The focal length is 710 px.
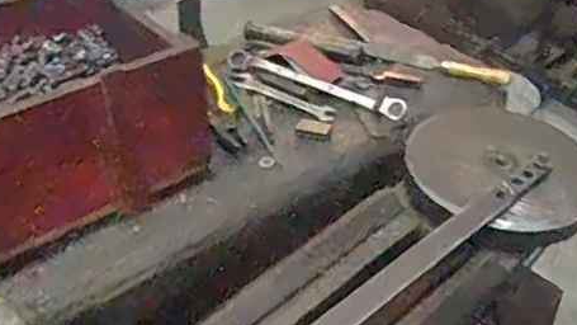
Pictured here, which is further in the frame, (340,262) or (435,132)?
(435,132)

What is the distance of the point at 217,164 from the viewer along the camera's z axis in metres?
0.799

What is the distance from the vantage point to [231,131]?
83.3 cm

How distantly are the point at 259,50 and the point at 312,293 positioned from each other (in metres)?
0.411

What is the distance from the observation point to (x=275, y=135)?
840mm

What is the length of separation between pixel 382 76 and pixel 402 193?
0.255 meters

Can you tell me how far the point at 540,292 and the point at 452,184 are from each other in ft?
0.485

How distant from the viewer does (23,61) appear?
758 mm

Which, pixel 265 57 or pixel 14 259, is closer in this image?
pixel 14 259

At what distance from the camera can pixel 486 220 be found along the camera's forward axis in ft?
2.194

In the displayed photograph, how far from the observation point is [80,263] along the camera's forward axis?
69.7cm

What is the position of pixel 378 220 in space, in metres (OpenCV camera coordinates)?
(0.089, 0.056, 0.710)

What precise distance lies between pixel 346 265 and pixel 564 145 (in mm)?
285

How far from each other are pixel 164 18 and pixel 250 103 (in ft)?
0.601

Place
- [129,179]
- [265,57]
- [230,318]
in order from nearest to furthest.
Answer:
[230,318]
[129,179]
[265,57]

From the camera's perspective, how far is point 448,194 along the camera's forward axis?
71.7 centimetres

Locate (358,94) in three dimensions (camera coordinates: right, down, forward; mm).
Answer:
(88, -87, 894)

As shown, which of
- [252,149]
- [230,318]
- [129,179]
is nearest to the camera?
[230,318]

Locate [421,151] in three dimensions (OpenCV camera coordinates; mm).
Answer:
(141, -13, 755)

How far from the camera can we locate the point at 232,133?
831 mm

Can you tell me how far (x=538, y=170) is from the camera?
716 mm

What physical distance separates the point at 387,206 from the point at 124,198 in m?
0.268

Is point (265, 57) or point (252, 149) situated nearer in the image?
point (252, 149)
